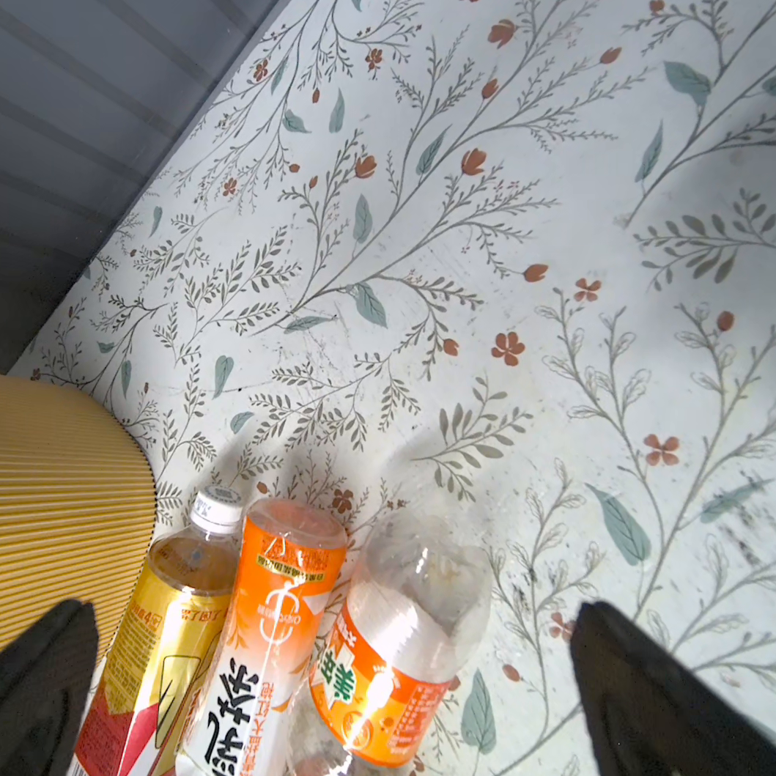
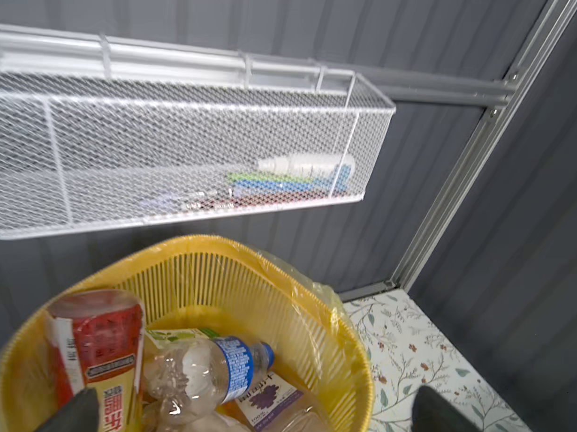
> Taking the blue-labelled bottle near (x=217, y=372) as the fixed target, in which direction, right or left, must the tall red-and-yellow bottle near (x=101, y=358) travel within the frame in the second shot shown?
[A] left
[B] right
B
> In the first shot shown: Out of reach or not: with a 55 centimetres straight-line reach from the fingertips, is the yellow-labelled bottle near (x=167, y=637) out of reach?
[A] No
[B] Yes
A
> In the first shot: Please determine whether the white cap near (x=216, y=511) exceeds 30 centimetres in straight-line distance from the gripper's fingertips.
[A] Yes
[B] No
B
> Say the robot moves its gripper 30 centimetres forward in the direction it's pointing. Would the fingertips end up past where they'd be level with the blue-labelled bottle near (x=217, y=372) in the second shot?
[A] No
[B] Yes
B
